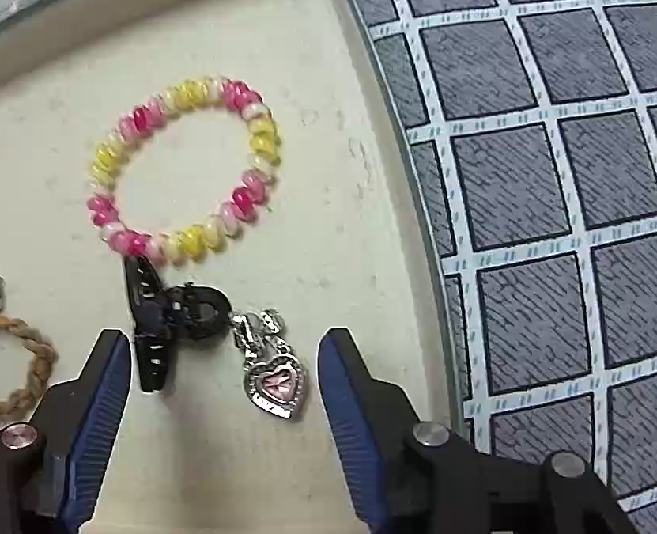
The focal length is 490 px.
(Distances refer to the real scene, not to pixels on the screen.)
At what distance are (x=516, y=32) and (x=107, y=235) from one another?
0.164m

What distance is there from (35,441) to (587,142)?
17.1 cm

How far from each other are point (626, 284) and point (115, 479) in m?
0.179

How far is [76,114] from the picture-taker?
0.173m

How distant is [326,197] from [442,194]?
0.037 meters

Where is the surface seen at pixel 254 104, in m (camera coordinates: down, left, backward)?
(-0.054, 0.023, -0.153)

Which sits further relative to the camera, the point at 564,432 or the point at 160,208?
the point at 160,208

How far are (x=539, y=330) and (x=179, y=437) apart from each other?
0.116 meters

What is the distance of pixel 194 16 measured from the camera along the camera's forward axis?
0.173 m

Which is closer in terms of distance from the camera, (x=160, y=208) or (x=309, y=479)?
(x=309, y=479)

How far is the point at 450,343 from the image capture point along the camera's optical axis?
10.8cm

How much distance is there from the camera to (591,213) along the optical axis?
14.0cm

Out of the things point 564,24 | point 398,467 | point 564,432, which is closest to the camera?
point 398,467

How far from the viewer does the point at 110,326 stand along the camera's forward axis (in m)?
0.154

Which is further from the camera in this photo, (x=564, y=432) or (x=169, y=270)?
(x=169, y=270)

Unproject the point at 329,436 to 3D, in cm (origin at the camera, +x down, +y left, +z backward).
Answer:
(5.0, -0.2, -14.0)

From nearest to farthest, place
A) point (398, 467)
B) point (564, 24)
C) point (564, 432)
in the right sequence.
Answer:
point (398, 467), point (564, 432), point (564, 24)

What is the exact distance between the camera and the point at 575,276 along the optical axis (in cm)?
13.8

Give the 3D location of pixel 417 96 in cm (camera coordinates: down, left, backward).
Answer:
(-5.6, -3.2, -15.5)

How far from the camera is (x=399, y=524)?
0.231 ft

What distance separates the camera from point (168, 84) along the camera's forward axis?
16.9 centimetres

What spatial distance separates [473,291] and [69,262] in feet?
0.459

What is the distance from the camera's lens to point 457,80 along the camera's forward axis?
0.504ft
